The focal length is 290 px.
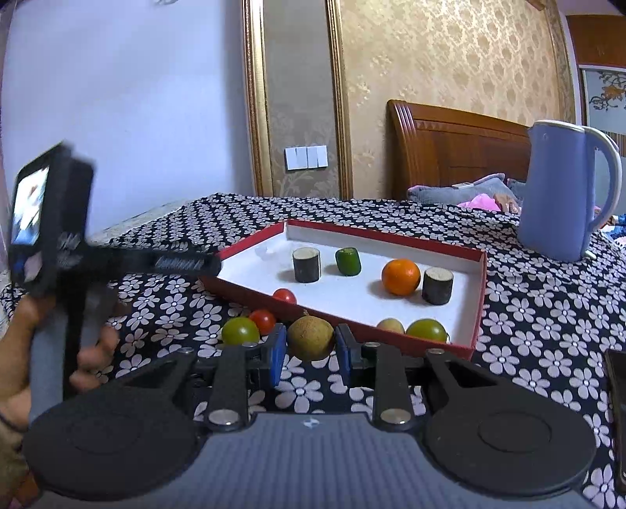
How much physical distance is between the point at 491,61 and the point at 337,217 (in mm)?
1706

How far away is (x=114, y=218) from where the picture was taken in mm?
952

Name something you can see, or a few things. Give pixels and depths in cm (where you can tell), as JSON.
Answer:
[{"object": "blue kettle", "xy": [563, 192]}, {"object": "red tomato", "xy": [263, 320], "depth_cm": 26.9}, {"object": "yellow fruit", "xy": [389, 326], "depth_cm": 23.1}, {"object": "red-rimmed white tray", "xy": [479, 298]}, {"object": "green fruit", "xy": [427, 331], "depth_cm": 21.6}, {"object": "brown round fruit", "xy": [310, 338], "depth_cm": 13.5}]

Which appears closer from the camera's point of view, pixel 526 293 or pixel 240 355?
pixel 240 355

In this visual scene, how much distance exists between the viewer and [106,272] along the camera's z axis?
0.515 ft

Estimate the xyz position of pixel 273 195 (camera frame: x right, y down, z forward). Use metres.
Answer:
(-0.144, -0.258, 1.130)

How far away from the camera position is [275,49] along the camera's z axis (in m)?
0.932

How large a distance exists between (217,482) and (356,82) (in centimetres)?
136.6

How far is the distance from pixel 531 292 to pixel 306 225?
1.120 ft

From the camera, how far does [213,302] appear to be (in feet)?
1.083

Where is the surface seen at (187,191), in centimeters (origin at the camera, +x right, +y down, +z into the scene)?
(-49.2, -28.1, 108.5)

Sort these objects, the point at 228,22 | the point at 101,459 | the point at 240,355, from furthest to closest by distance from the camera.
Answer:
the point at 228,22
the point at 240,355
the point at 101,459

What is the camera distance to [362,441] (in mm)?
49

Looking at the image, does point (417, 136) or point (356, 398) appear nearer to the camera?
point (356, 398)

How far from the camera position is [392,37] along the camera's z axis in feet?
3.487

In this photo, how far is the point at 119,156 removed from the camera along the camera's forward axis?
0.898 meters

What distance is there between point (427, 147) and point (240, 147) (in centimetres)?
83.1

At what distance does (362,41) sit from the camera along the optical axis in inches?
40.89
